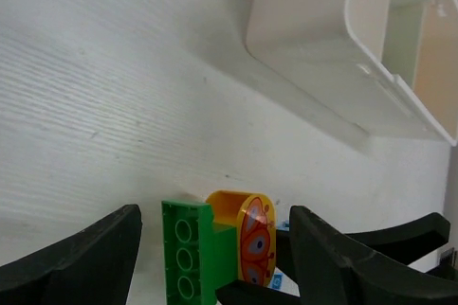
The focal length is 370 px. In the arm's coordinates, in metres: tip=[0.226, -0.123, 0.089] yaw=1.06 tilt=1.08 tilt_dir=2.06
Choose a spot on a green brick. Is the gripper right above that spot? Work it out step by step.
Green brick: pixel (199, 244)
Going straight down, the gripper lands at: (110, 194)
Gap right in the picture ≈ 0.020 m
Gap up in the picture ≈ -0.023 m
Picture right, in the arm's axes = (cos(yaw), sin(yaw)) = (cos(1.06), sin(1.06)) = (0.489, 0.872)
Picture up, in the arm's axes = (-sin(yaw), cos(yaw)) = (-0.872, 0.489)
Move = gap right × picture right + gap up × picture up = 0.020 × (0.489, 0.872) + (-0.023) × (-0.872, 0.489) = (0.030, 0.006) m
Goal = tip + move = (0.226, -0.123) + (0.030, 0.006) = (0.256, -0.117) m
Length of the move = √(0.030² + 0.006²) = 0.031 m
Lined up (within 0.02 m)? 0.031 ≥ 0.02, so no
